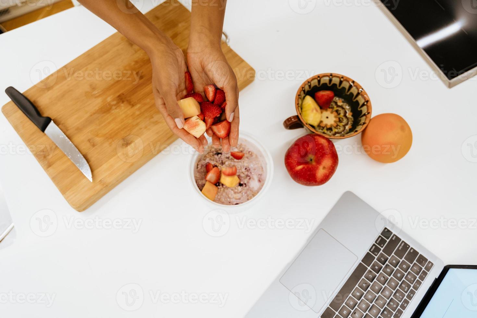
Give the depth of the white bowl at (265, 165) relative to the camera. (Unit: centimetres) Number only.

63.5

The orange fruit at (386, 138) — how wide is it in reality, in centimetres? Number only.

8.8

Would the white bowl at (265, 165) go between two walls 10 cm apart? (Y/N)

N

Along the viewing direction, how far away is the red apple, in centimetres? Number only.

62.2

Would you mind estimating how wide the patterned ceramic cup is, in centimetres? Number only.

13.3

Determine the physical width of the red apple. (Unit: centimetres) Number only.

8.5

